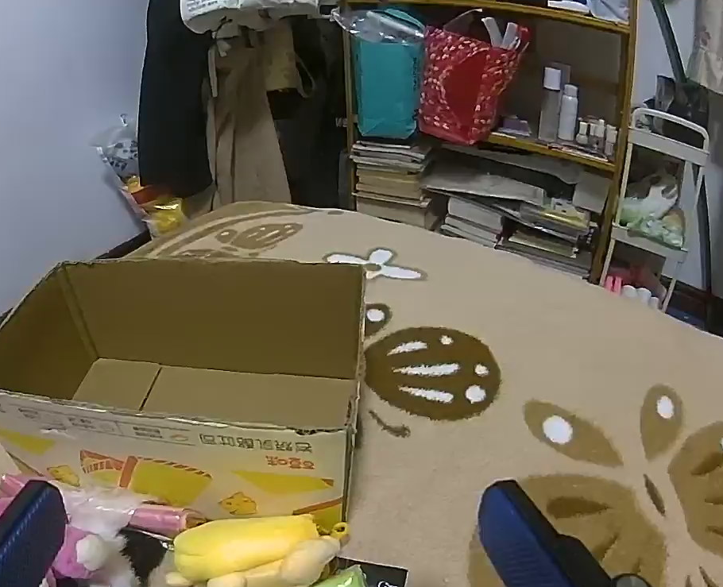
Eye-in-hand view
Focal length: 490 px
The point at 393,39 appears at a camera distance of 1029 mm.
Along the camera's viewing axis, the point at 264,59 is 1141 mm out.
The point at 593,51 is at a depth of 1079 mm.
